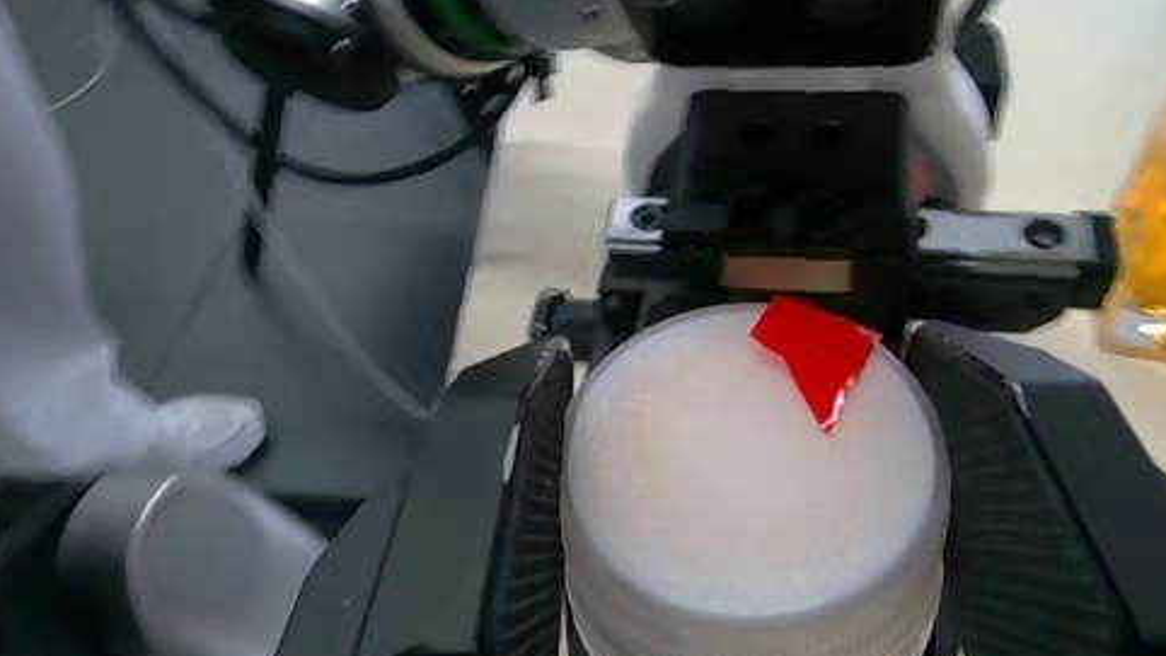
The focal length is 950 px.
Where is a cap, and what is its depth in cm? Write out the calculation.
Location: (755, 548)
Endpoints: (564, 528), (944, 528)
Apparent size = 944 − 564 = 380 px
Physical size ≈ 3.3 cm
Distance from the camera = focal length × physical size ÷ apparent size = 950 × 3.3 ÷ 380 = 8.2 cm
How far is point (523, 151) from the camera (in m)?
0.423
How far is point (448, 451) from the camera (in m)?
0.074
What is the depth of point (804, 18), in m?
0.116
